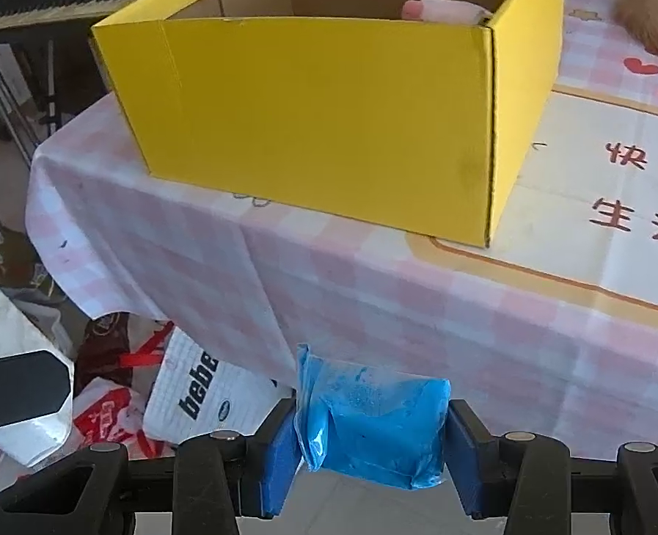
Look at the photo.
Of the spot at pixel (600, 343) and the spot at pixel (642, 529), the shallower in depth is the spot at pixel (642, 529).
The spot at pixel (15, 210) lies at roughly 172.9 cm from the camera.
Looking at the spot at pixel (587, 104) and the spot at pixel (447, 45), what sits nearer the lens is the spot at pixel (447, 45).
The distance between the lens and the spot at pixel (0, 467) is 94.6 cm.
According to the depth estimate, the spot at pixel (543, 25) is 27.8 cm from the camera.
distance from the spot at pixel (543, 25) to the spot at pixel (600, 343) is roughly 18.3 cm
